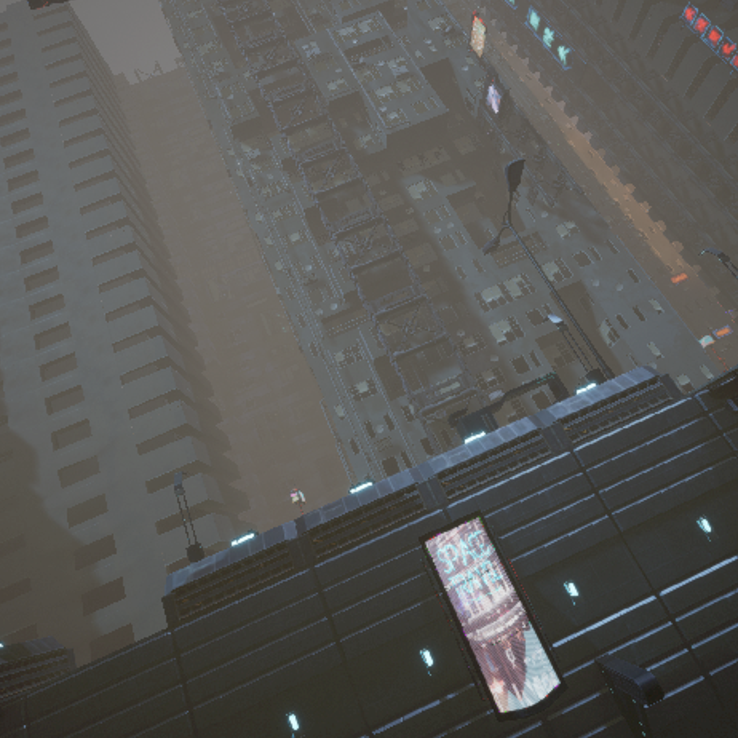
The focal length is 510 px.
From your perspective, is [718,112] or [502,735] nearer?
[502,735]

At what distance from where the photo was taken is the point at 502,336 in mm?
39651

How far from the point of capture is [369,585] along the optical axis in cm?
2077

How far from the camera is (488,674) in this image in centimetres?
1973

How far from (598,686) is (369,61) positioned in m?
49.3

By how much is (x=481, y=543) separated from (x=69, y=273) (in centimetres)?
4091

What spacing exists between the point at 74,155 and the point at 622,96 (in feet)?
182

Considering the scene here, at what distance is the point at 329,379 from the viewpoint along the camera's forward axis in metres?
42.2

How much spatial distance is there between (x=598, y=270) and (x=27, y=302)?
1872 inches

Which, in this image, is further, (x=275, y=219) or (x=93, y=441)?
(x=275, y=219)

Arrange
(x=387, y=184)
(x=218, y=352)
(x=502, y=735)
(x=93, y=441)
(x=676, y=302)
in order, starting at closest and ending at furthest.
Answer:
(x=502, y=735), (x=93, y=441), (x=387, y=184), (x=676, y=302), (x=218, y=352)

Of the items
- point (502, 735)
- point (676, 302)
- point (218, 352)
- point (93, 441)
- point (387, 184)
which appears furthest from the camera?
point (218, 352)

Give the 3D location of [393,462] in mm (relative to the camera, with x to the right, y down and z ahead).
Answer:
(1706, 6579, 36785)

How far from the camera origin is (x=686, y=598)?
2012 centimetres

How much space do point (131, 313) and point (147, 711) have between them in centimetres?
3050

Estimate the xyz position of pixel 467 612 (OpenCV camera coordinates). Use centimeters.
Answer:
(379, 944, 2046)

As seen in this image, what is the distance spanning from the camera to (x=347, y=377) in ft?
128

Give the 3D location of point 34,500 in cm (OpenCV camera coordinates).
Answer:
(-2433, 950, 3683)

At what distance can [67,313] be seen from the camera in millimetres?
42107

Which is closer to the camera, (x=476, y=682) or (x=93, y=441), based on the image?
(x=476, y=682)

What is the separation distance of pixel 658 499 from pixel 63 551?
36.9 meters

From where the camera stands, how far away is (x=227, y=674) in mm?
19908

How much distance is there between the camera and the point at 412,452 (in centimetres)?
3680
